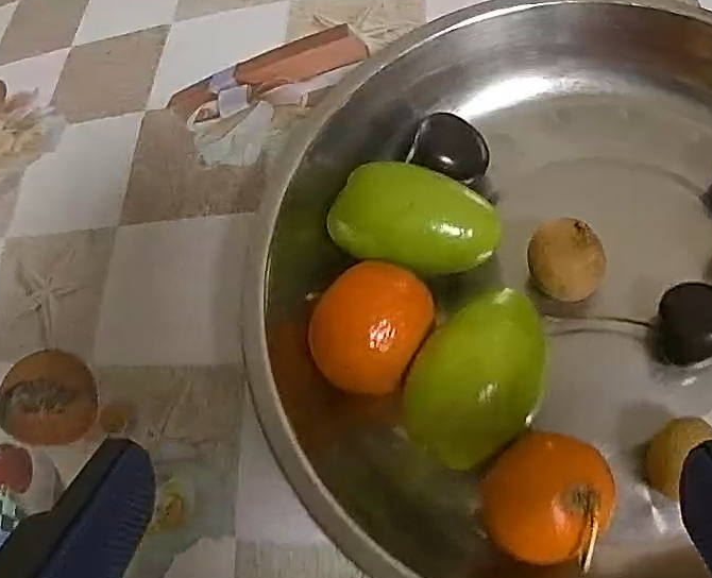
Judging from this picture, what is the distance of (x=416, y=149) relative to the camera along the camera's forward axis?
0.745ft

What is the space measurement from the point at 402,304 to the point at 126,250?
0.431ft

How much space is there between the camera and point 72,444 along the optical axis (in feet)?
0.746

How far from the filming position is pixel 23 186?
0.953 ft

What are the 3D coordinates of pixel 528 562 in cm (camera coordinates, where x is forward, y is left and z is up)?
(16.8, -4.7, -7.8)

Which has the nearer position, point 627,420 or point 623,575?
point 623,575

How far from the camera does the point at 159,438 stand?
22.2 cm

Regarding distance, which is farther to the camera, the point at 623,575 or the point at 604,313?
the point at 604,313

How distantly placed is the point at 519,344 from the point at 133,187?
0.600 feet

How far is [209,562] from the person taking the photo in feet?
0.654

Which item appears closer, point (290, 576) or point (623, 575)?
point (623, 575)

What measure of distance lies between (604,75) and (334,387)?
16.2 centimetres

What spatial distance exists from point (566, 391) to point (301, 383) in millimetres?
84

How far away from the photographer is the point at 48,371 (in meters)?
0.244

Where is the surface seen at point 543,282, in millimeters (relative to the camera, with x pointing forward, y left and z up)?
(202, -60, 2)

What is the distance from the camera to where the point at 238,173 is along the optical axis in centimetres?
26.3

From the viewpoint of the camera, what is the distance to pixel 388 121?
0.238 m

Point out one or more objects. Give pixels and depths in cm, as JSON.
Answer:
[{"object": "steel bowl", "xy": [646, 99], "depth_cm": 23.5}]
